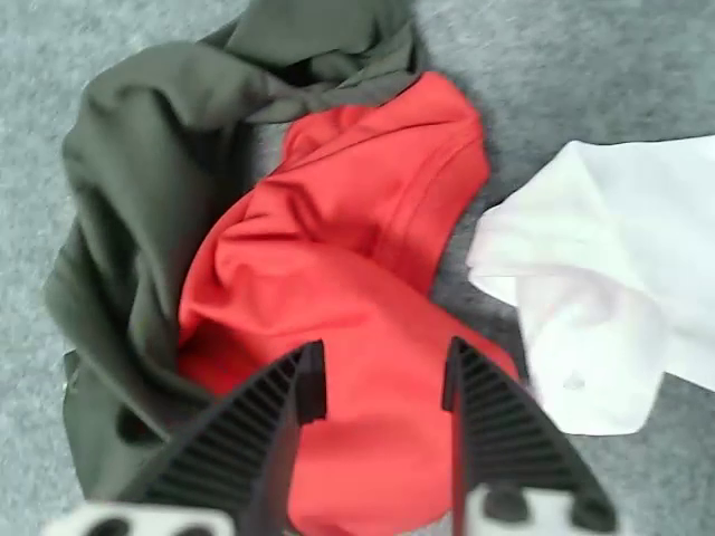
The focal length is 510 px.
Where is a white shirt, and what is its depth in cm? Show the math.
Location: (603, 279)
Edges: (590, 144), (590, 434)
Span in the image = 434 − 144 = 290 px
True span ≈ 11.3 cm
Depth = focal length × true span ÷ span in the image = 510 × 11.3 ÷ 290 = 19.9 cm
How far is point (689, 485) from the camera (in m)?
0.212
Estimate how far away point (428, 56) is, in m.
0.200
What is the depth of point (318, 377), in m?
0.121
